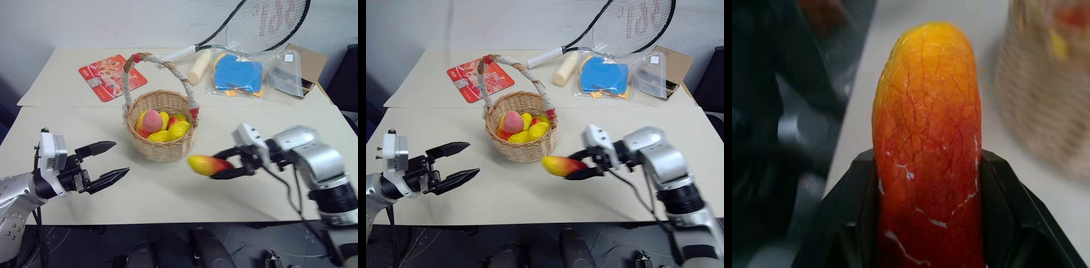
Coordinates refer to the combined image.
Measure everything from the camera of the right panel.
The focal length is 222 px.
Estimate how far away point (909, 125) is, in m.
0.068
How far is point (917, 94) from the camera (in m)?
0.070
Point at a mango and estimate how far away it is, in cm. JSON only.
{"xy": [928, 151], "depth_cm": 6.6}
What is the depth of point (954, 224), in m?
0.063
